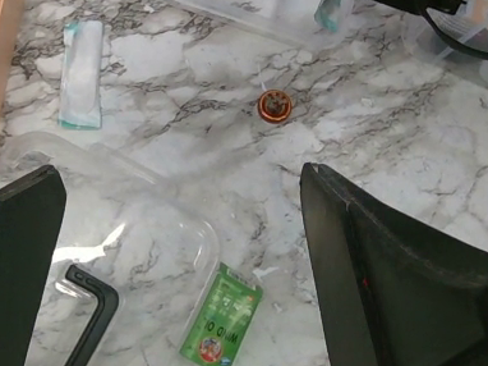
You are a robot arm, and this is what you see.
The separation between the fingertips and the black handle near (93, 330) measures 8 inches.
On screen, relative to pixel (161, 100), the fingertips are lower.
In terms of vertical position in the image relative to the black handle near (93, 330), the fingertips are further up.
